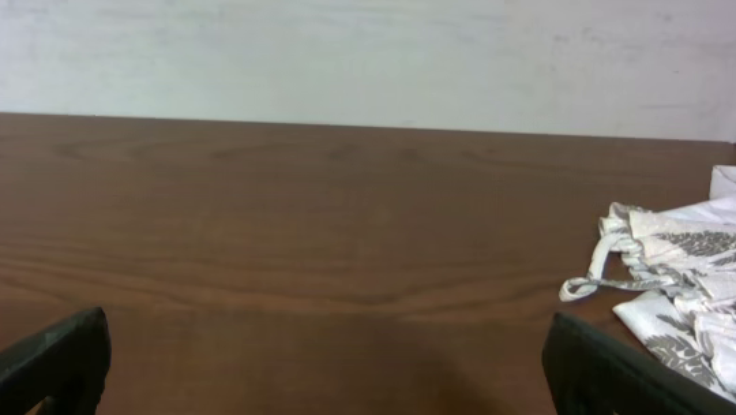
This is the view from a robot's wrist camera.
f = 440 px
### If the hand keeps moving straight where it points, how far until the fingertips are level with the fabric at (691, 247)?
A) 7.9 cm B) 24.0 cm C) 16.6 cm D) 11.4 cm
B)

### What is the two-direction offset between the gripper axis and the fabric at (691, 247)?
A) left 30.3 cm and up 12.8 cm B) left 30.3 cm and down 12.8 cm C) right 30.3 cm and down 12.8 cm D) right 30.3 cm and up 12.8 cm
C)

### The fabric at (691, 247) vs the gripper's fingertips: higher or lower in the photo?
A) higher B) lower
A)

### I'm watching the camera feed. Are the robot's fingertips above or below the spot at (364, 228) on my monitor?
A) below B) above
A)

